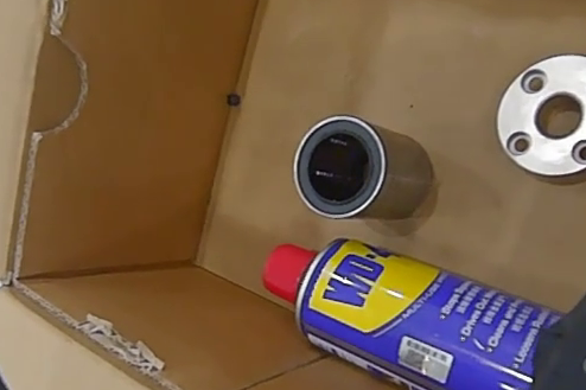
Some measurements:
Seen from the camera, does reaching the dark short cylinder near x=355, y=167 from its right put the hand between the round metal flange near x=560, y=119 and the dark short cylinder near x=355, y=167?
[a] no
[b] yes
b
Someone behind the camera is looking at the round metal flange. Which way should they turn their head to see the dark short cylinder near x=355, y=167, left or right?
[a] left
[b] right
a
